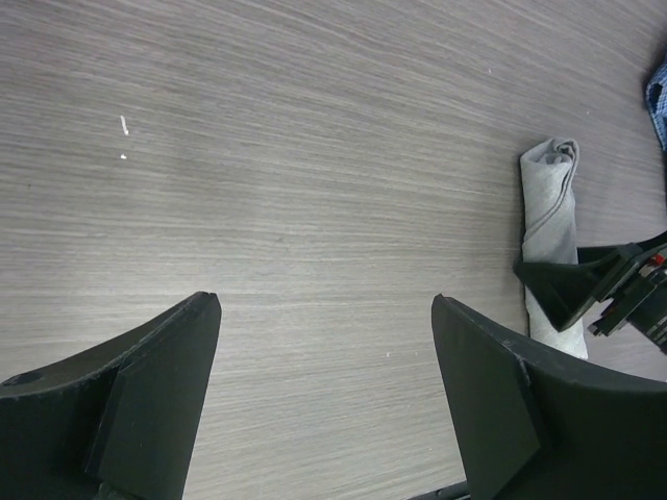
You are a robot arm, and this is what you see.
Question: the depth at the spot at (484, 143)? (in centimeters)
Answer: Its depth is about 37 centimeters.

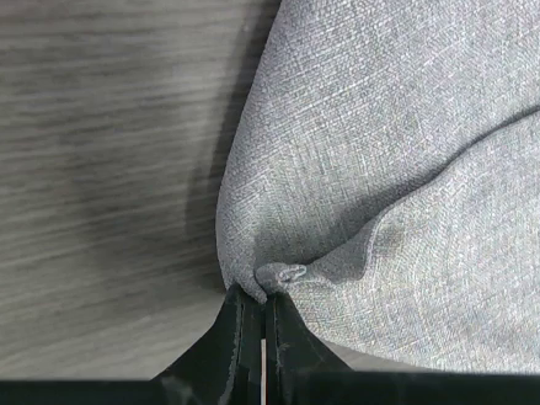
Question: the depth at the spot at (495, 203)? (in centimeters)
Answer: Its depth is about 17 centimeters.

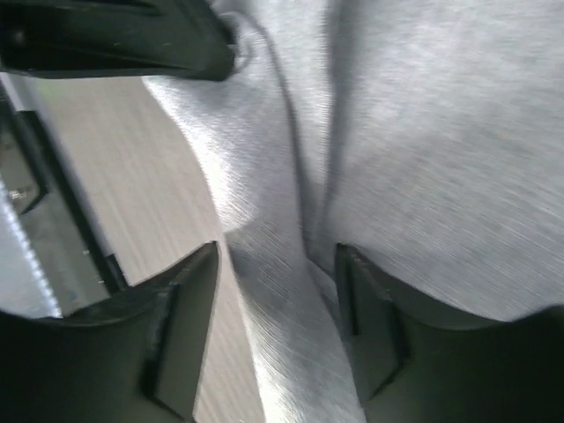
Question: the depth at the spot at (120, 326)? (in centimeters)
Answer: Its depth is about 6 centimeters.

